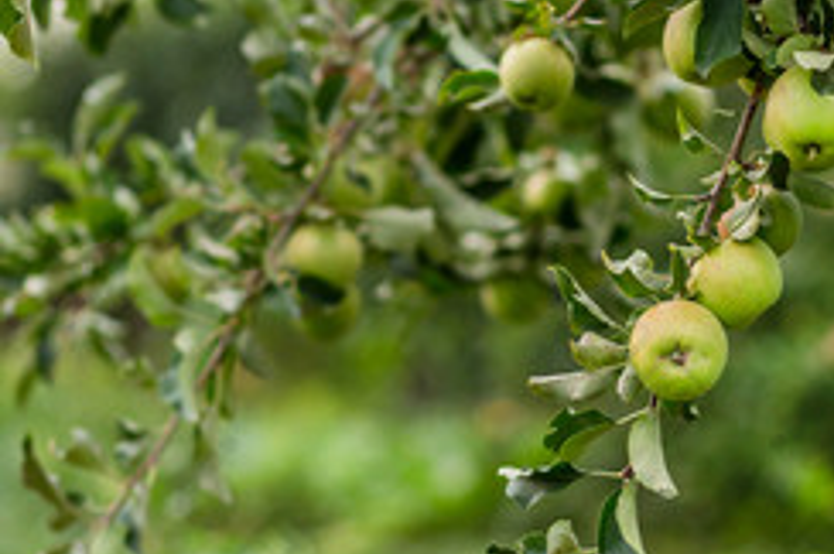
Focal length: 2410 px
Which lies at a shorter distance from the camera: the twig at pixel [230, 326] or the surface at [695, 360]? the surface at [695, 360]
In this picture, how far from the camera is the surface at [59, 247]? 1.9 metres
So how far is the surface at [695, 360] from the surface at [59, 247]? 0.8 metres
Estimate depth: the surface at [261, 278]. 1.7 metres
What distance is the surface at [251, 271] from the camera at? 1.7 metres
